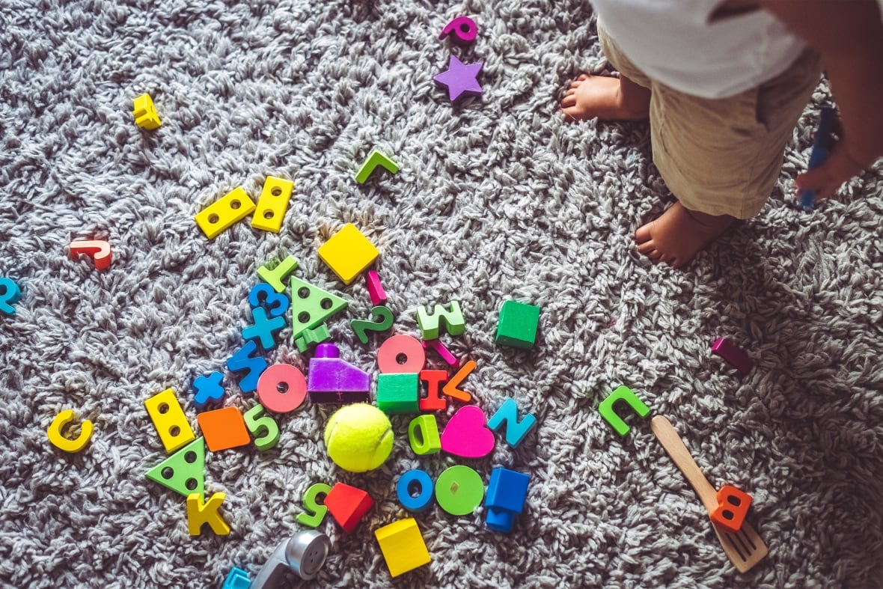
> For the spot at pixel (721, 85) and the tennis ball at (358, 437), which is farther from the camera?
It's the tennis ball at (358, 437).
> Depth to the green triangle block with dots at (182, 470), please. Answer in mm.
The camera is 980 millimeters from the green triangle block with dots at (182, 470).
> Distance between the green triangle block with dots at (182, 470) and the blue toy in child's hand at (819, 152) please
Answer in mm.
Approximately 658 millimeters.
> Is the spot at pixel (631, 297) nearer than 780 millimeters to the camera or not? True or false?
False.
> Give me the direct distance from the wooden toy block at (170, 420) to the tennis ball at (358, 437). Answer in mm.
Best guess: 204 millimeters.
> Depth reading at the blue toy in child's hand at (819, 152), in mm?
Its depth is about 807 millimeters.
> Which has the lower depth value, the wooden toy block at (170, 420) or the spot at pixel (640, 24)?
That's the spot at pixel (640, 24).
